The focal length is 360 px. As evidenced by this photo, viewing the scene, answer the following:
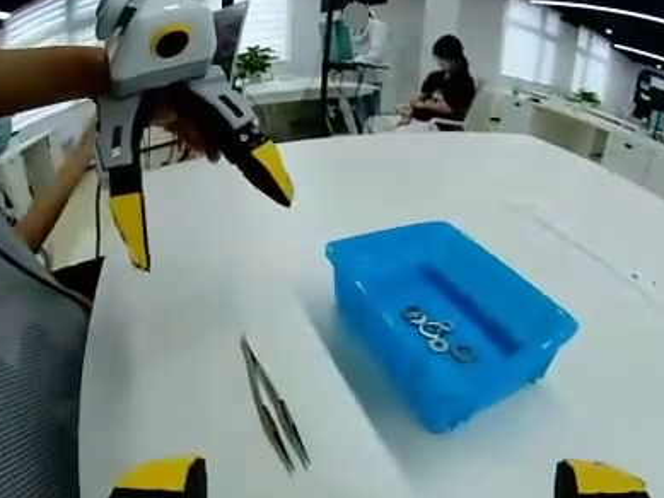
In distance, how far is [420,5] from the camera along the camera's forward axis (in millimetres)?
3827

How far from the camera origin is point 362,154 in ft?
2.332

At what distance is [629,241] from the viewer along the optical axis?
1.390ft

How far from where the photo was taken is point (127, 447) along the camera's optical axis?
18.4 centimetres

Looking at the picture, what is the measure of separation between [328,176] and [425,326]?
375 millimetres

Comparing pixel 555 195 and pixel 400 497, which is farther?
pixel 555 195

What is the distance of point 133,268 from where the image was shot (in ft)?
1.219

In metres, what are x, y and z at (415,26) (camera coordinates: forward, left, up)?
(3.950, -0.935, 2.928)

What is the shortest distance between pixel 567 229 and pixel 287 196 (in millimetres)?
414

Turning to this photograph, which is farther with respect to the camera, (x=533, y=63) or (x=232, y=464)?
(x=533, y=63)

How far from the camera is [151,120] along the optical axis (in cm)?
24.7

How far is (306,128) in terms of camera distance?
2.393 metres

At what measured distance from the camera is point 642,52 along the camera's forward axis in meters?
3.612

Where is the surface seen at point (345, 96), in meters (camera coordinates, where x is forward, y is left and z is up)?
(2.294, -0.062, 1.037)

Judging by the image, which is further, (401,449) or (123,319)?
(123,319)

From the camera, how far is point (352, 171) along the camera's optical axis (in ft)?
2.031

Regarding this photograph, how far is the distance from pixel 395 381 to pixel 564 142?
340.6cm

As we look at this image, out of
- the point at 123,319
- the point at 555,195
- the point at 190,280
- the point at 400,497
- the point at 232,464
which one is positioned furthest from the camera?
the point at 555,195

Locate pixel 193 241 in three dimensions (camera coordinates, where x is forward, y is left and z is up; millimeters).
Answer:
(417, 168, 13)

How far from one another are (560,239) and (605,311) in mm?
153

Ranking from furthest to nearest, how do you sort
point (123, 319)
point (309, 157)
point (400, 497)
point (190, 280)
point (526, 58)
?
point (526, 58) → point (309, 157) → point (190, 280) → point (123, 319) → point (400, 497)

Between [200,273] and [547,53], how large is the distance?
19.357ft

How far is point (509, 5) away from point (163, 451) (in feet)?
18.171
